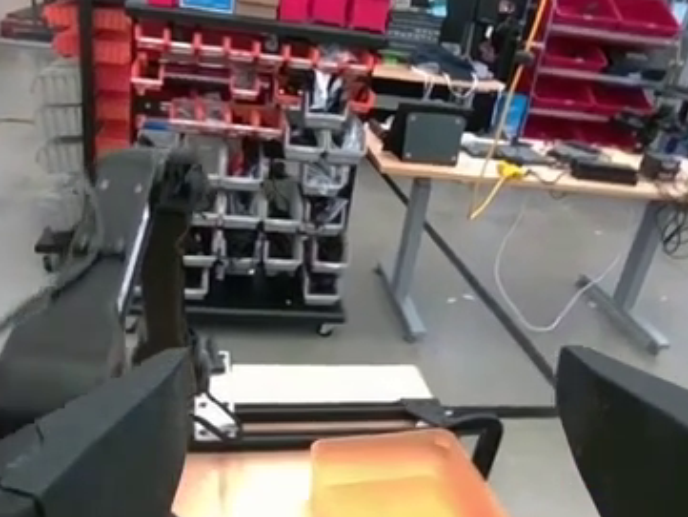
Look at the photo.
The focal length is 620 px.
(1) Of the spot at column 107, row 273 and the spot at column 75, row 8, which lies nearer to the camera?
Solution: the spot at column 107, row 273
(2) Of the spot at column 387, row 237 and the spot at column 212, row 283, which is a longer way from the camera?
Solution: the spot at column 387, row 237
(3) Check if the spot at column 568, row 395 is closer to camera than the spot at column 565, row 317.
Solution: yes
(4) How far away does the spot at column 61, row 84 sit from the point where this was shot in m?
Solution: approx. 2.52 m
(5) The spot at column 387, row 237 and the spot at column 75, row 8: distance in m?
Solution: approx. 2.08 m
